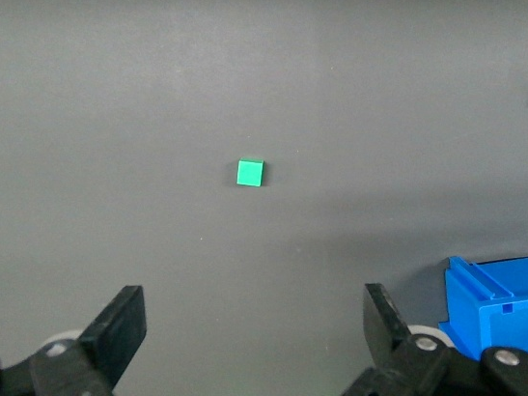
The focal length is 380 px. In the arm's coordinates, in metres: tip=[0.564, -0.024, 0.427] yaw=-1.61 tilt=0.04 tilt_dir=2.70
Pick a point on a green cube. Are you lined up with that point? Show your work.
Green cube: pixel (251, 168)
Going straight down, the gripper lands at: (277, 173)
Gap right in the picture: about -0.038 m
Gap up in the picture: about 0.011 m
Picture right, in the arm's axes = (cos(yaw), sin(yaw)) = (cos(-1.61), sin(-1.61)) = (-0.039, -0.999)
Picture up, in the arm's axes = (-sin(yaw), cos(yaw)) = (0.999, -0.039)
Move = gap right * picture right + gap up * picture up = -0.038 * (-0.039, -0.999) + 0.011 * (0.999, -0.039) = (0.012, 0.038) m
New position = tip + move = (0.564, -0.024) + (0.012, 0.038) = (0.576, 0.014) m
Length of the move = sqrt(0.012^2 + 0.038^2) = 0.040 m
Lined up (within 0.02 m)? 0.040 >= 0.02, so no
